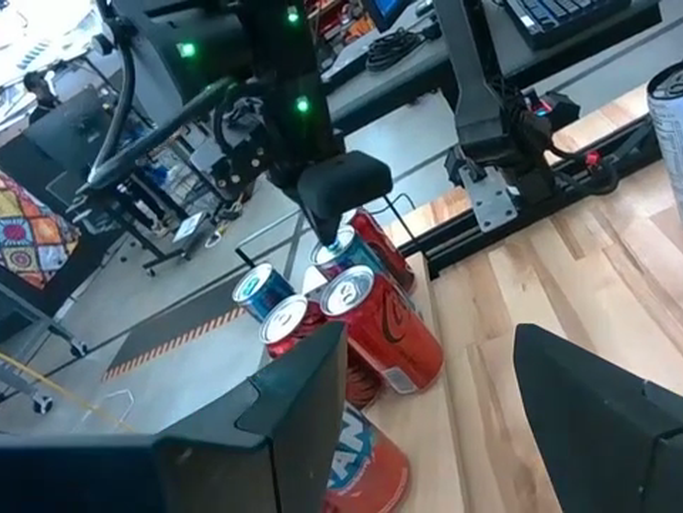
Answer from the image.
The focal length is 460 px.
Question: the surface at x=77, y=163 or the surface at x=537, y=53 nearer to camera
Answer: The surface at x=537, y=53

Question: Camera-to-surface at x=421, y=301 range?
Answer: 521 mm

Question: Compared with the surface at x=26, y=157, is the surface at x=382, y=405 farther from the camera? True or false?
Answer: False

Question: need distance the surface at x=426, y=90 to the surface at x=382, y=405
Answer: 653 mm

